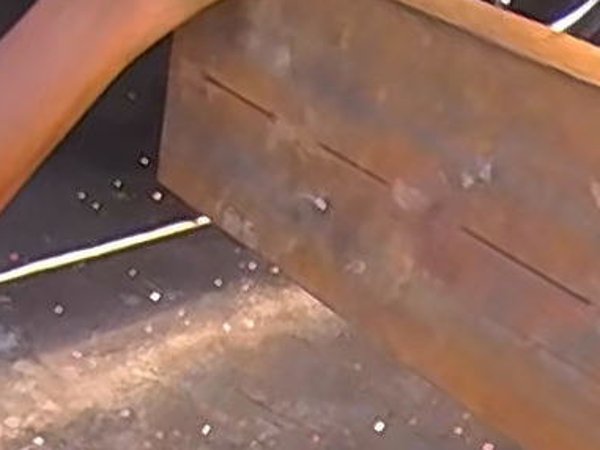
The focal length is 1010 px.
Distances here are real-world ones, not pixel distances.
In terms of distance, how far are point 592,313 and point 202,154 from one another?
0.765 feet

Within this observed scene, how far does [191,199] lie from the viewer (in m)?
0.55

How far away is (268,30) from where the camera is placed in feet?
1.58

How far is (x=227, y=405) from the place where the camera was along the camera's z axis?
123.2 centimetres

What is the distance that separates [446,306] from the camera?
441 millimetres

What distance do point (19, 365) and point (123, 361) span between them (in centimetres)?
13.4

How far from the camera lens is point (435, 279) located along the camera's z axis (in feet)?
1.45

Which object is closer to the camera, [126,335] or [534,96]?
[534,96]

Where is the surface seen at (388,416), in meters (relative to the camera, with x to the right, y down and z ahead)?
(0.111, 0.242, 1.280)

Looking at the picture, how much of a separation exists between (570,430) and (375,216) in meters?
0.12

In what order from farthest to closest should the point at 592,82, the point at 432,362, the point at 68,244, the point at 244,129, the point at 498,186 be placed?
the point at 68,244
the point at 244,129
the point at 432,362
the point at 498,186
the point at 592,82

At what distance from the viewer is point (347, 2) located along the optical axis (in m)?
0.44

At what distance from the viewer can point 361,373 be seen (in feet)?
4.41

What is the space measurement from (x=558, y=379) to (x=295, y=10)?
0.645 ft

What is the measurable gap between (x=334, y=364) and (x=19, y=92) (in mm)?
949

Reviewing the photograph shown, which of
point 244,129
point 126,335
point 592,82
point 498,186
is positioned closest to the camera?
point 592,82

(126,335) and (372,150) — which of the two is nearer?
(372,150)

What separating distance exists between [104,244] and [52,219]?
0.299 feet

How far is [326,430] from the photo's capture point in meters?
1.23

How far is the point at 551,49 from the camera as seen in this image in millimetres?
389

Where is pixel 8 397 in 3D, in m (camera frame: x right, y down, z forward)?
(-0.351, 0.207, 1.173)

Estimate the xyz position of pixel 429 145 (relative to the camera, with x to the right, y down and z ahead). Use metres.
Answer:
(0.051, -0.032, 0.425)
